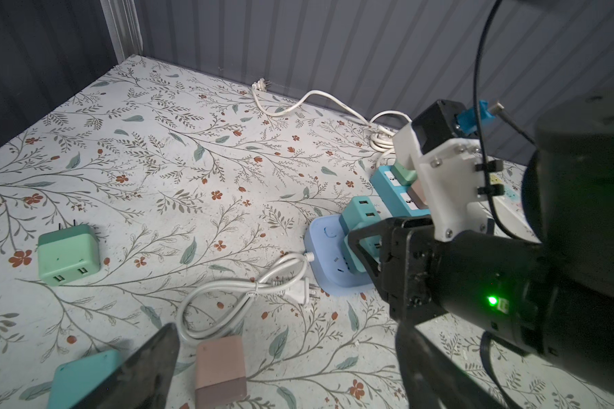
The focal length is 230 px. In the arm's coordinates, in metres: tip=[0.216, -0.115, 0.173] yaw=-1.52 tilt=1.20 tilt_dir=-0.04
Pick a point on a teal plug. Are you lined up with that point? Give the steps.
Teal plug: pixel (69, 251)
Where the gripper would land if it went straight down: (247, 381)
Offset right in the picture ~ -0.184 m
Offset up in the picture ~ 0.092 m
Picture right, in the arm's axes = (cos(yaw), sin(yaw)) = (cos(-1.52), sin(-1.52)) = (0.051, -0.999)
Picture up, in the arm's axes = (-sin(yaw), cos(yaw)) = (0.999, 0.051)
Move = offset right * picture right + offset up * picture up = -0.184 * (0.051, -0.999) + 0.092 * (0.999, 0.051) = (0.083, 0.189) m
Goal = tip + move = (0.216, -0.115) + (0.083, 0.189) = (0.299, 0.074) m
Length of the move = sqrt(0.083**2 + 0.189**2) = 0.206 m
Lined up (within 0.02 m)? 0.206 >= 0.02, so no
